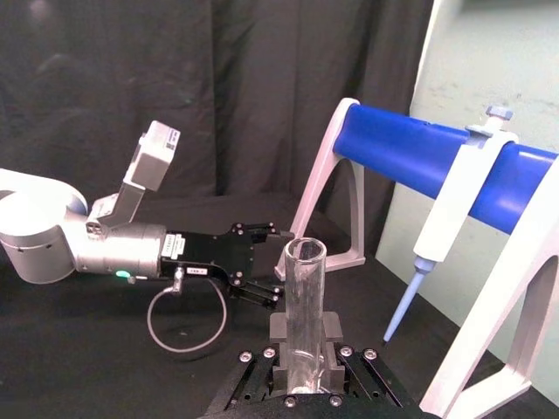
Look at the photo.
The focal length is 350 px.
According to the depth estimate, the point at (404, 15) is 76.4 centimeters from the camera.
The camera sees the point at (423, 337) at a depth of 45.8 centimeters.
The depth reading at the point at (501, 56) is 66.3 centimeters.
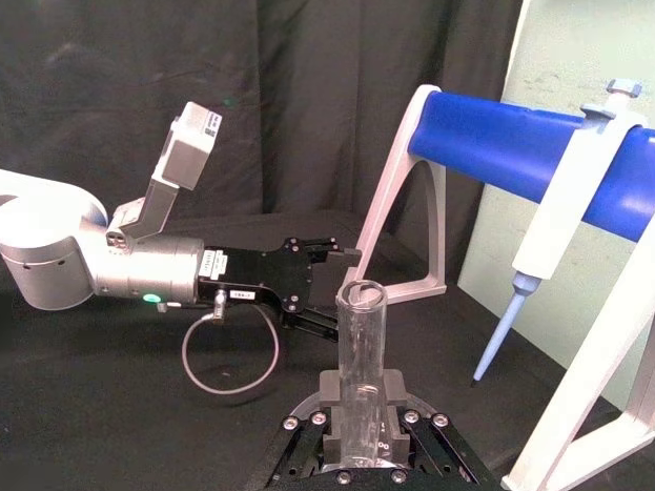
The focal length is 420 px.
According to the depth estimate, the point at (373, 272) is 63.8 centimeters from the camera.
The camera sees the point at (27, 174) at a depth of 66.5 centimeters.
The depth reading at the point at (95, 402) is 36.8 centimeters.
